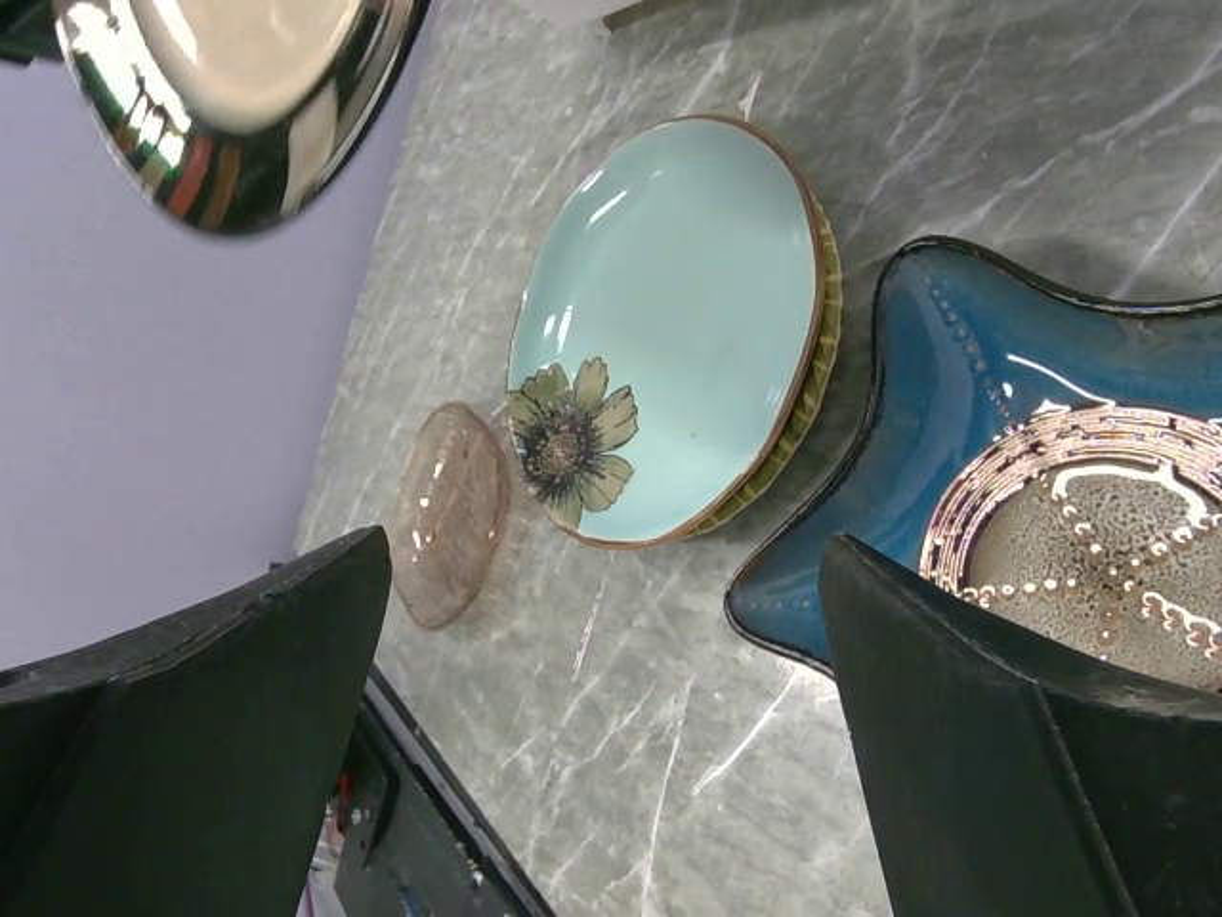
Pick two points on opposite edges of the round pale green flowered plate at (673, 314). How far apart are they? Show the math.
True span ≈ 19.3 cm
Edges: (624, 545), (710, 116)
Apparent span = √((710 − 624)² + (545 − 116)²) = 438 px
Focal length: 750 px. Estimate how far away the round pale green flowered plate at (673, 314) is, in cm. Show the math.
Distance = focal length × true span ÷ apparent span = 750 × 19.3 ÷ 438 = 33.0 cm
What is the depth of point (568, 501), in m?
0.367
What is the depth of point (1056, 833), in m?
0.066
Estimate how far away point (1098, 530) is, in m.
0.214
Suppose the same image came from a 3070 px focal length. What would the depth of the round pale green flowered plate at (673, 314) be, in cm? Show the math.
Distance = focal length × true span ÷ apparent span = 3070 × 19.3 ÷ 438 = 135.3 cm
